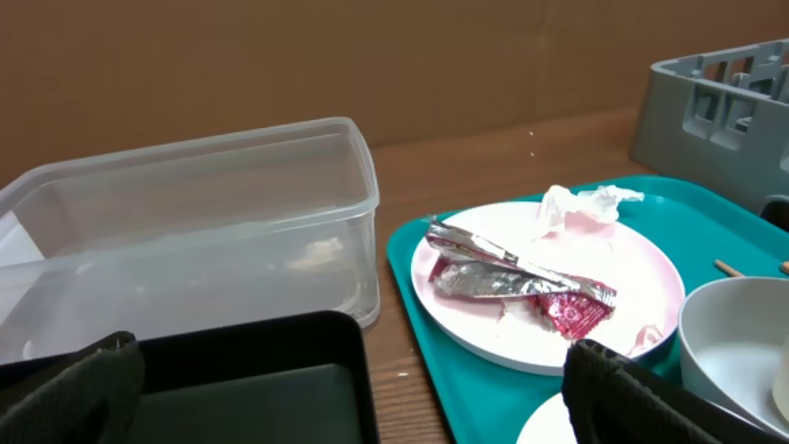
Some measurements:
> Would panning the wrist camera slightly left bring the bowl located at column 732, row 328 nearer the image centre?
No
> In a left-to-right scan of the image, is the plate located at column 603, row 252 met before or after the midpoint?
After
